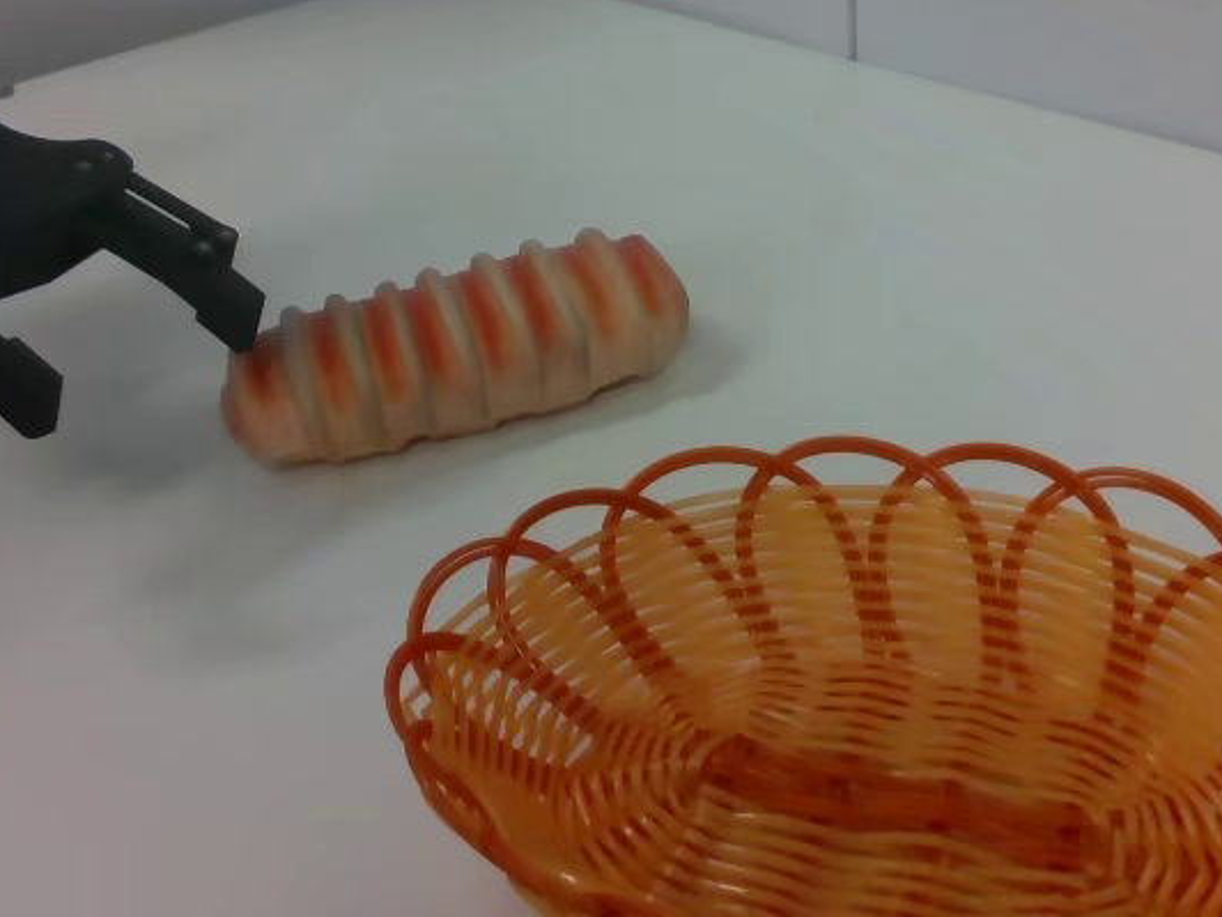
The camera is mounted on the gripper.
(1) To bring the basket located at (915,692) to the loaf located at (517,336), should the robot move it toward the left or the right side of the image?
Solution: left
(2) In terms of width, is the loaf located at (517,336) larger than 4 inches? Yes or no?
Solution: no
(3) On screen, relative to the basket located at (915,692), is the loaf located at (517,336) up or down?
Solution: up
